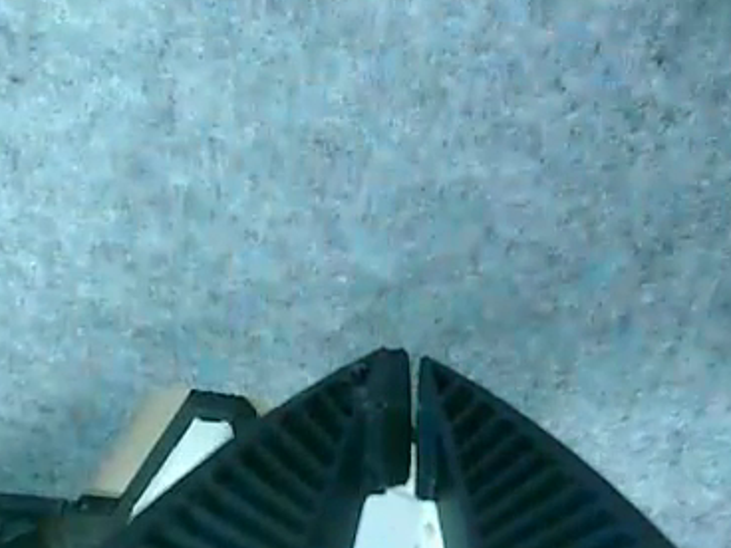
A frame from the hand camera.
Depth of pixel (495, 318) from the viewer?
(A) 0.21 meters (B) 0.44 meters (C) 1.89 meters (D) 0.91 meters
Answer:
(A) 0.21 meters
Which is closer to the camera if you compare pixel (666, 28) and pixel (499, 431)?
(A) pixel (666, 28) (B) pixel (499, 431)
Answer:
(B) pixel (499, 431)
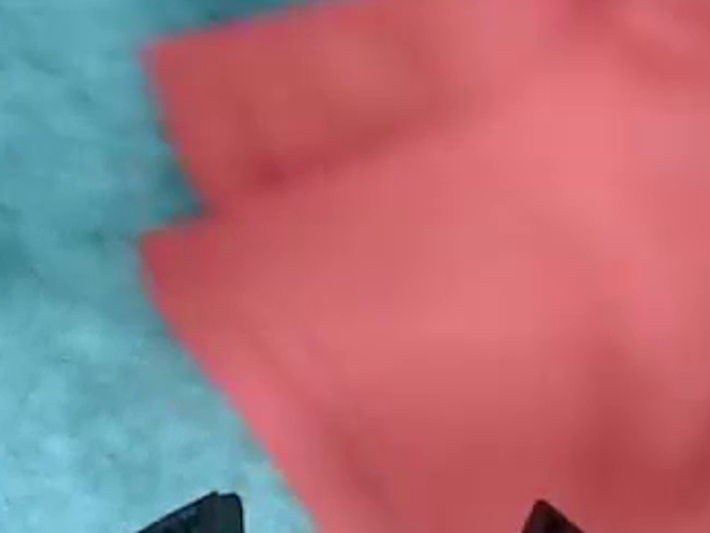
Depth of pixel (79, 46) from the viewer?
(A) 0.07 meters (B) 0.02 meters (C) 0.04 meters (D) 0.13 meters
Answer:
(D) 0.13 meters
